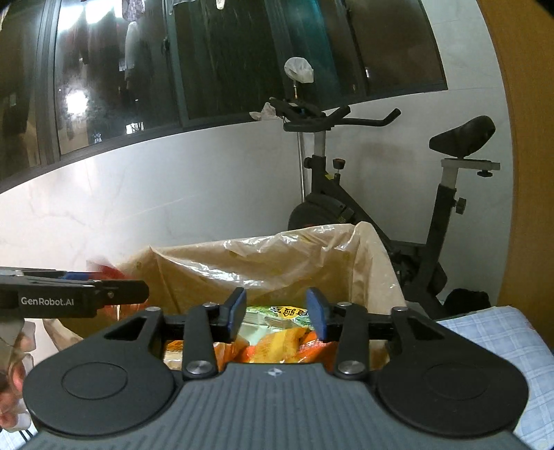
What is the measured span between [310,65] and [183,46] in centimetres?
81.1

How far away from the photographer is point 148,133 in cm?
117.5

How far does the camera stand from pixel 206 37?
1.279 meters

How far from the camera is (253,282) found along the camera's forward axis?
11.32 inches

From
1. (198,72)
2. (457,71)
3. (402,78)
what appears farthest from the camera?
(198,72)

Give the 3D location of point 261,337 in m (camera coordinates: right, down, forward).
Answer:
(-0.013, 0.101, 0.229)

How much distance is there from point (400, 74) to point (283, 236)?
1.248 m

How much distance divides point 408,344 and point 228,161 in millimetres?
1358

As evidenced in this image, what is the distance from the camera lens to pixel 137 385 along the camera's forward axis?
45 millimetres

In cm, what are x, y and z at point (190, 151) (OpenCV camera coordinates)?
(-42.2, -39.1, 120.2)

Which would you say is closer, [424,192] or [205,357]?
[205,357]

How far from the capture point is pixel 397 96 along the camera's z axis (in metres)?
0.992

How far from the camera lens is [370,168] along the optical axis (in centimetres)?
126.5

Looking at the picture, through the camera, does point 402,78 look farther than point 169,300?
Yes

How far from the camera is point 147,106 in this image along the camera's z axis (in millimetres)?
1175

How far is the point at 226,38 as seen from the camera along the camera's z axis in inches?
53.24

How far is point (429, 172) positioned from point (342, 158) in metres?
0.531

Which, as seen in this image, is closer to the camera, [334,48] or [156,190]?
[156,190]

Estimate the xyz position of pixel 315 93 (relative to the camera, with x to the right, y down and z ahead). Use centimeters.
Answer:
(27.0, -91.2, 154.4)

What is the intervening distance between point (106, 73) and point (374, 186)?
1.607 m

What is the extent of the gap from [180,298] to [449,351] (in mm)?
350

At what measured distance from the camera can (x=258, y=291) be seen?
0.286 meters

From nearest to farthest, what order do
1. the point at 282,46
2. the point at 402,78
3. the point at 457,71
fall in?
the point at 457,71 → the point at 402,78 → the point at 282,46
